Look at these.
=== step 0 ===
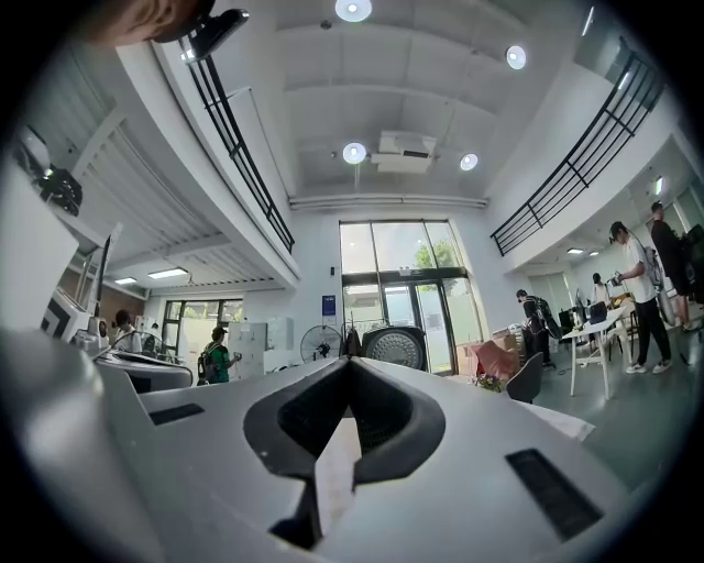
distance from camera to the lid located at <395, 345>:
0.64 m.
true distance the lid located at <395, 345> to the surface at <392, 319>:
3.29 m.
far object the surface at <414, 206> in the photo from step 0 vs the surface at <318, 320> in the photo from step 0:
The surface at <414, 206> in the photo from step 0.
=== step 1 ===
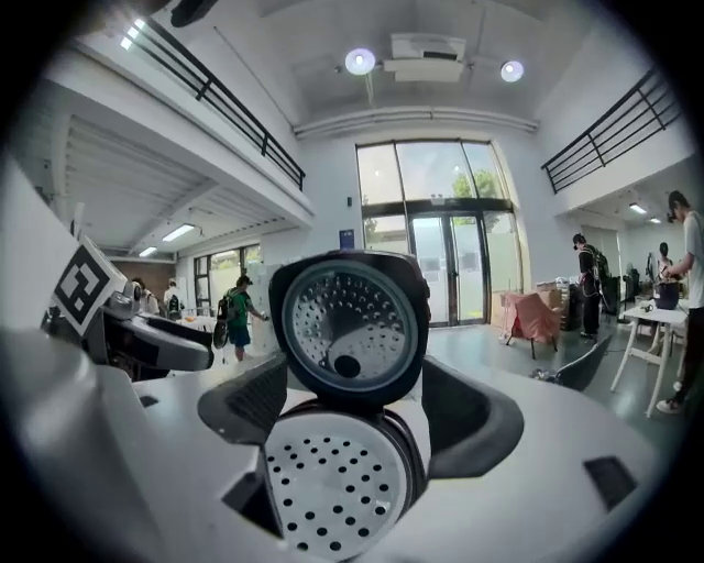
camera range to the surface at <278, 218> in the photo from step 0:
3.28 m.
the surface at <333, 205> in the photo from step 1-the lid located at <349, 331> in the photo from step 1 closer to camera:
The lid located at <349, 331> in the photo from step 1.
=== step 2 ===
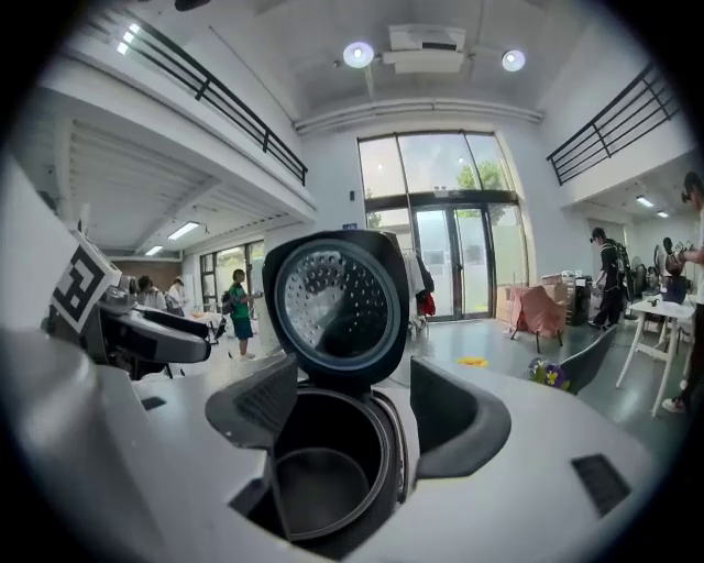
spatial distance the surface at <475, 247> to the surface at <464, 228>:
0.46 m.
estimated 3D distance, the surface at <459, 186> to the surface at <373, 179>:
1.85 m.
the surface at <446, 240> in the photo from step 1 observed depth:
3.09 m.
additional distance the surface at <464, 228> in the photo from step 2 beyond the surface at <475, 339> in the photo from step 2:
0.79 m.
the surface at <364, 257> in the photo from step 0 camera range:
4.31 m.
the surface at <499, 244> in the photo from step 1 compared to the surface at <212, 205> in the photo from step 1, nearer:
The surface at <212, 205> in the photo from step 1.
